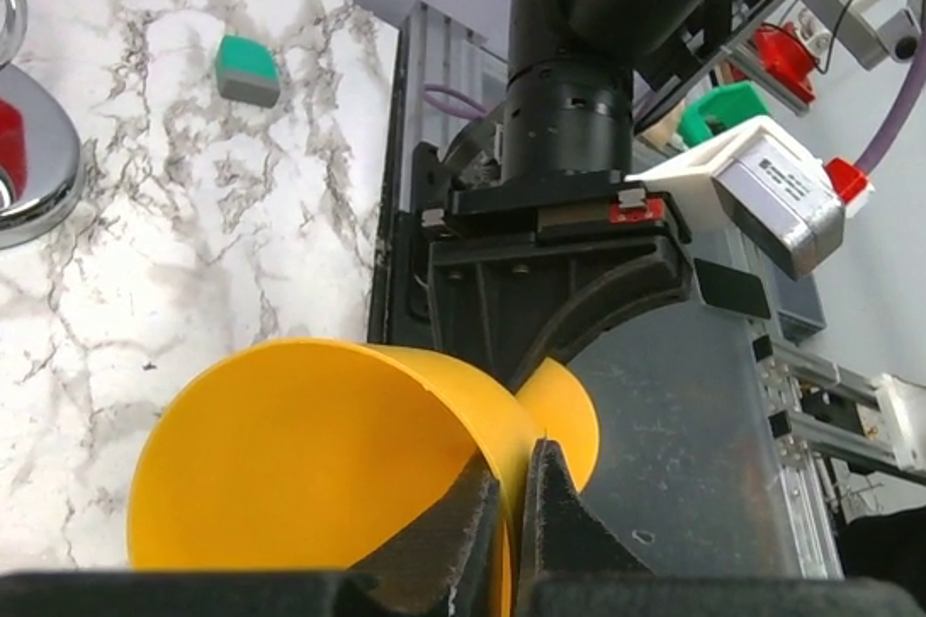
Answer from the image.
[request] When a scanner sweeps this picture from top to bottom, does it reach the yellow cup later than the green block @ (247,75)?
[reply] yes
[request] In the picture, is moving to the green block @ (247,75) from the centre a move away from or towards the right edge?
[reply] away from
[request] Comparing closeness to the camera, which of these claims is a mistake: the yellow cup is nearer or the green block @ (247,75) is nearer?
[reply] the green block is nearer
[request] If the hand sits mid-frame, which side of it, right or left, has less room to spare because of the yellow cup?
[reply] left
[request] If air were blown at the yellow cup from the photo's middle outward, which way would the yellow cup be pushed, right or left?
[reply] left
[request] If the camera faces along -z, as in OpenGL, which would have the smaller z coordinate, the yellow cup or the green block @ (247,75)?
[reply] the green block
